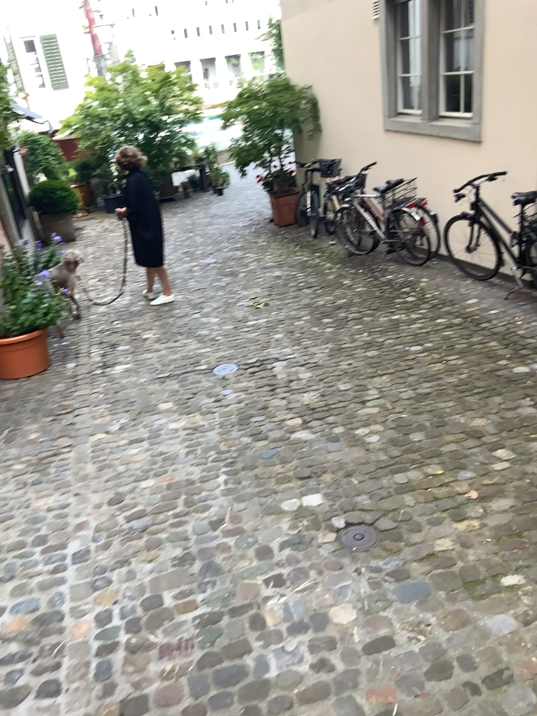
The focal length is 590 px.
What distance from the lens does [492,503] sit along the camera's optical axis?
2.68 m

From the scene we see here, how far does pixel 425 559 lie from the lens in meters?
2.42

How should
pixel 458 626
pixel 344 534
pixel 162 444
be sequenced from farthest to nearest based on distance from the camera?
pixel 162 444
pixel 344 534
pixel 458 626

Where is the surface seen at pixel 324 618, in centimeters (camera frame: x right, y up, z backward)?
(21, -100, -221)

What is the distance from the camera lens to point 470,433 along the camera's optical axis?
128 inches

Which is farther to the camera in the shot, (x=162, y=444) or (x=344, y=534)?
(x=162, y=444)

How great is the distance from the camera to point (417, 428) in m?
3.39

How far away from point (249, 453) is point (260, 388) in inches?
31.9

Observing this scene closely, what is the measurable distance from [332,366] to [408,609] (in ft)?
7.49

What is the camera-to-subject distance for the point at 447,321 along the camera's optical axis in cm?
488

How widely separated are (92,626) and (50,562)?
49cm

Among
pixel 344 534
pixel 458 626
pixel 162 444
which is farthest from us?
pixel 162 444

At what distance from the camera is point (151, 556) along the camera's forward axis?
2.64 metres

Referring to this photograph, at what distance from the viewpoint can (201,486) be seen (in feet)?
10.2

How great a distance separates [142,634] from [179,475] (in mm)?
1064

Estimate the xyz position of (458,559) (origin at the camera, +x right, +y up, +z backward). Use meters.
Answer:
(0.77, -0.84, -2.39)

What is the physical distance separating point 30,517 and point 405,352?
2744mm

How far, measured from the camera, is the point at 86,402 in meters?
4.22

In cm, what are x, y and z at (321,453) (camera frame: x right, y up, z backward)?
(30, -57, -329)

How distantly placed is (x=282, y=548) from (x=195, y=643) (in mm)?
570

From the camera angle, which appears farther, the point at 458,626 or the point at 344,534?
the point at 344,534

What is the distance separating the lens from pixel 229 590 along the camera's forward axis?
2.39 m
